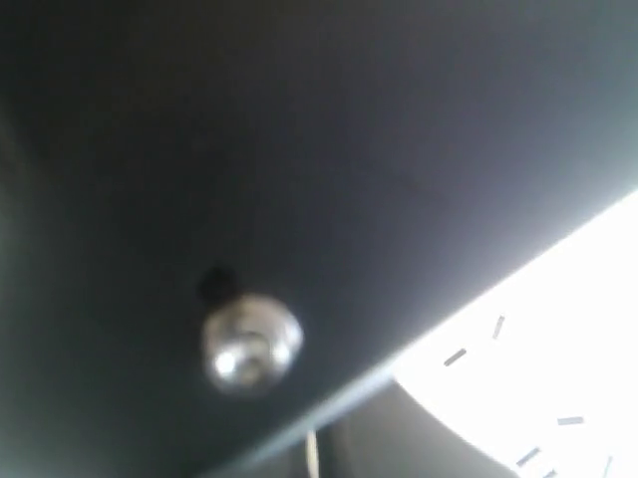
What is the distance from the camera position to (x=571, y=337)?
0.149 metres
